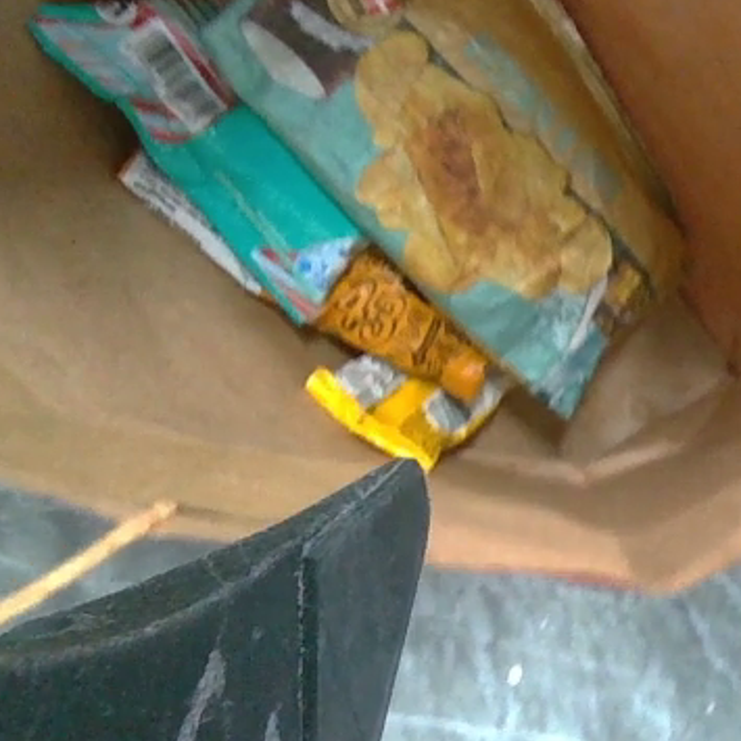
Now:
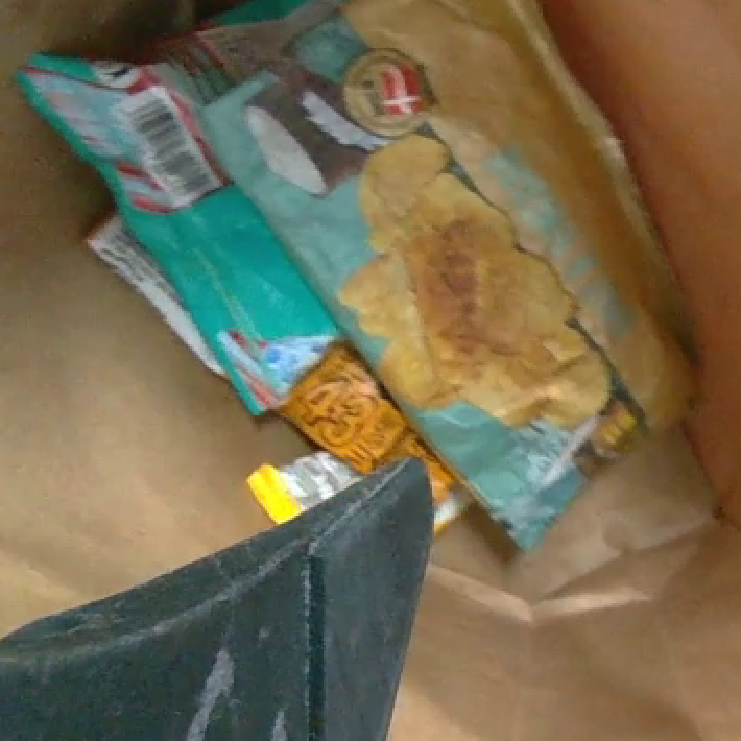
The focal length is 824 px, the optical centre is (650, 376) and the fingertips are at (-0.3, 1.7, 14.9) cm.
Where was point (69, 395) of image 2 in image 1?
[141, 307]
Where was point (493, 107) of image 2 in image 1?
out of view
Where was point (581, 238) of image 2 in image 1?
[559, 112]
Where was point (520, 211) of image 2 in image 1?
[502, 92]
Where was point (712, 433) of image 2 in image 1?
[707, 291]
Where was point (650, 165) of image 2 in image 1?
[602, 44]
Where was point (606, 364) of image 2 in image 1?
[605, 226]
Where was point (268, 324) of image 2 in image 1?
[294, 235]
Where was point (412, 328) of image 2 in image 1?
[426, 217]
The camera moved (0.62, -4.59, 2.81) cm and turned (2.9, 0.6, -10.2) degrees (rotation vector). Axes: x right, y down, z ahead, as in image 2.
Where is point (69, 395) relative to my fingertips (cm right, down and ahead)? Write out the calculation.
In image 1: (141, 307)
Lens distortion: small
Without the rotation = (141, 307) rotated by (-2.9, -0.6, 10.2) degrees = (149, 259)
Disparity in y = 259 - 395 = -136 px
Pixels from centre = 259 - 376 = -117 px
Depth = (focal length * move down - pixels from centre * move ahead) / disparity = (824 * (-4.59) - (-117) * 2.81) / (-136) = (-3782.16 - (-328.77)) / (-136) = -3453.39 / (-136) = 25.4 cm
Right of the camera ~ -18.2 cm
Down from the camera ~ 0.6 cm
From the fingertips = (right, down, depth) - fingertips = (-18.2, 0.6, 25.4) - (-0.3, 1.7, 14.9) = (-17.9, -1.1, 10.5) cm
Is that point where the fingertips would close? no
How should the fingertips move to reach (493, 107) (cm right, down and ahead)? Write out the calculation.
In image 1: out of view, so can't triangulate
Depth ~ 30.2 cm
Right of the camera = (x - centre x) * depth / focal length = (493 - 650) * 30.2 / 824 = -5.8 cm
Down from the camera = (y - centre y) * depth / focal length = (107 - 376) * 30.2 / 824 = -9.9 cm
From the fingertips = (right, down, depth) - fingertips = (-5.8, -9.9, 30.2) - (-0.3, 1.7, 14.9) = (-5.5, -11.6, 15.3) cm
Is that point where the fingertips would close? no
